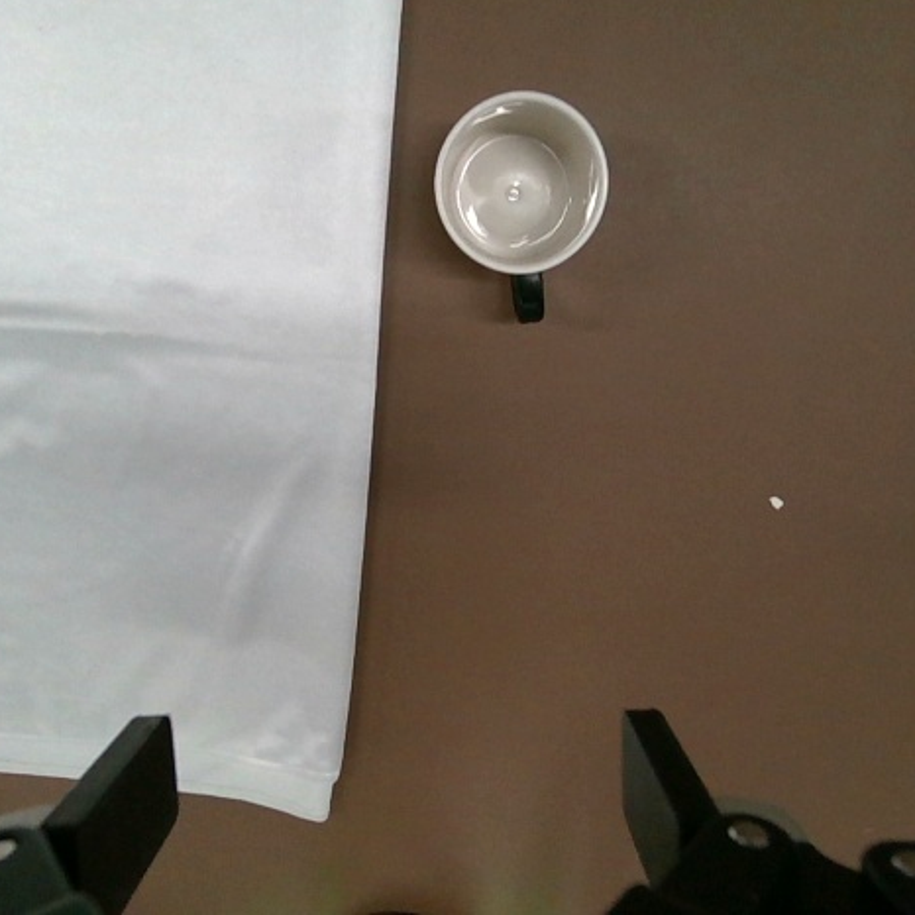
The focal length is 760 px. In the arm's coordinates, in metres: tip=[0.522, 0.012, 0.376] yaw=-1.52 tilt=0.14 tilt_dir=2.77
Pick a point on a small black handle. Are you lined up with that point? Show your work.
Small black handle: pixel (527, 285)
Going straight down, the gripper lands at: (460, 398)
Error right in the image ≈ 0.044 m
Error up in the image ≈ 0.079 m
Image right, in the arm's axes = (cos(yaw), sin(yaw)) = (cos(-1.52), sin(-1.52)) = (0.051, -0.999)
Image up, in the arm's axes = (-sin(yaw), cos(yaw)) = (0.999, 0.051)
Move = error right * image right + error up * image up = 0.044 * (0.051, -0.999) + 0.079 * (0.999, 0.051) = (0.081, -0.040) m
New position = tip + move = (0.522, 0.012) + (0.081, -0.040) = (0.603, -0.028) m
Distance to move = sqrt(0.081^2 + (-0.040)^2) = 0.090 m
Lined up (within 0.02 m)? 0.090 >= 0.02, so no
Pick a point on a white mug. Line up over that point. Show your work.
White mug: pixel (521, 163)
Going straight down, the gripper lands at: (460, 398)
Error right in the image ≈ 0.041 m
Error up in the image ≈ 0.155 m
Image right, in the arm's axes = (cos(yaw), sin(yaw)) = (cos(-1.52), sin(-1.52)) = (0.051, -0.999)
Image up, in the arm's axes = (-sin(yaw), cos(yaw)) = (0.999, 0.051)
Move = error right * image right + error up * image up = 0.041 * (0.051, -0.999) + 0.155 * (0.999, 0.051) = (0.157, -0.033) m
New position = tip + move = (0.522, 0.012) + (0.157, -0.033) = (0.679, -0.021) m
Distance to move = sqrt(0.157^2 + (-0.033)^2) = 0.160 m
Lined up to begin with (within 0.02 m)? 0.160 >= 0.02, so no
